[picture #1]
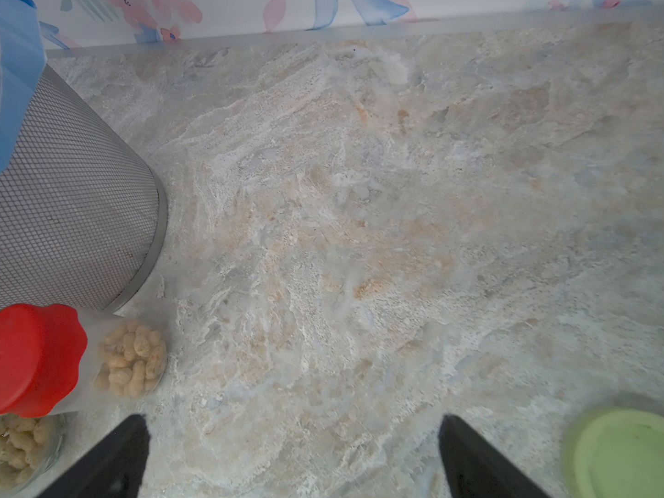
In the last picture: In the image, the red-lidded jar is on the left.
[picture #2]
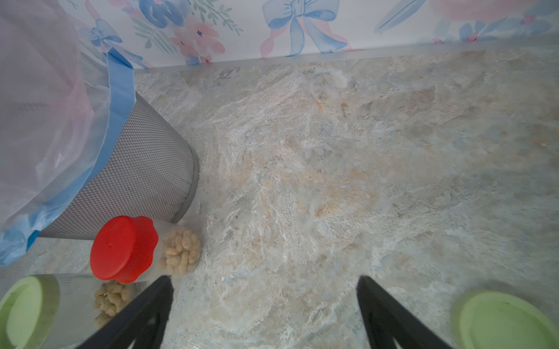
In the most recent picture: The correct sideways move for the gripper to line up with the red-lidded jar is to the left.
